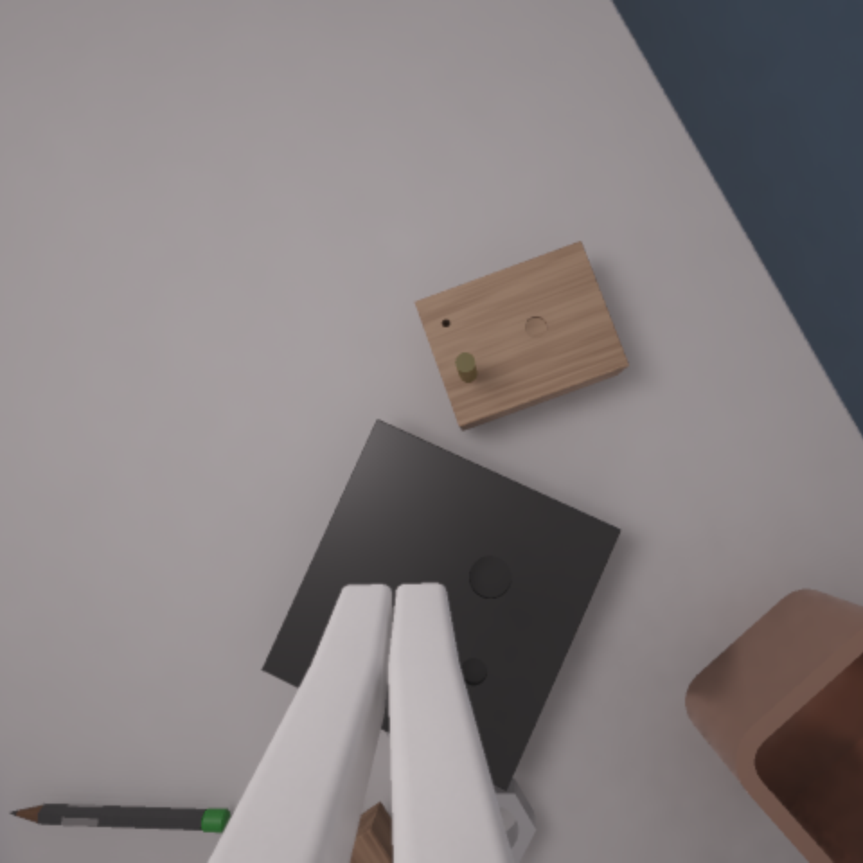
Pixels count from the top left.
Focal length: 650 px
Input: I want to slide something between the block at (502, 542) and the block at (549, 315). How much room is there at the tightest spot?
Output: around 0.012 m
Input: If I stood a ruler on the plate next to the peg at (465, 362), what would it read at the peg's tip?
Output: around 0.031 m
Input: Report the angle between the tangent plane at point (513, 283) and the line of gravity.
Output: around 90°
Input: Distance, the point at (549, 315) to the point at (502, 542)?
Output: around 0.107 m
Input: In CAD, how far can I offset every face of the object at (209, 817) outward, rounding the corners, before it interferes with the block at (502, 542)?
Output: around 0.077 m
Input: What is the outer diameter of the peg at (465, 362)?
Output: around 0.008 m
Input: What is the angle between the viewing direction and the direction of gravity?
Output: around 7°
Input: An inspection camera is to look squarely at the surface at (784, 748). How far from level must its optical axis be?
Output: around 90°
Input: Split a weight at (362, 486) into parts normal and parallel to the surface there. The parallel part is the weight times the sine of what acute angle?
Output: around 0°
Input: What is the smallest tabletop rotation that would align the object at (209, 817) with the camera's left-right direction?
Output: around 1°
